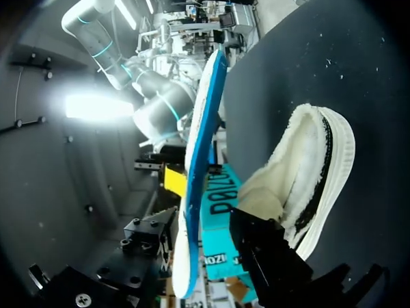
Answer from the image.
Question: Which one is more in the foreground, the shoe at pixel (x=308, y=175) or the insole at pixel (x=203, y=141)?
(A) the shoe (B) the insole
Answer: B

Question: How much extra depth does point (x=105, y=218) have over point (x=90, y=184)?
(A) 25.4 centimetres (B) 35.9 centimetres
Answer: B

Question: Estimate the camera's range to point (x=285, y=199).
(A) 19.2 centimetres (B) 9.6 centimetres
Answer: A

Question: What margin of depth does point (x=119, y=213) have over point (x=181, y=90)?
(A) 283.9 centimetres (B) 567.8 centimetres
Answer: A

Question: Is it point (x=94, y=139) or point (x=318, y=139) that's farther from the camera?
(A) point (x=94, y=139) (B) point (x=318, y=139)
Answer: A

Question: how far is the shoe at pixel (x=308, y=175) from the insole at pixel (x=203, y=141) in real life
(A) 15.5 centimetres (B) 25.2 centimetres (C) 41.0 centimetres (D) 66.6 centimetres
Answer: A

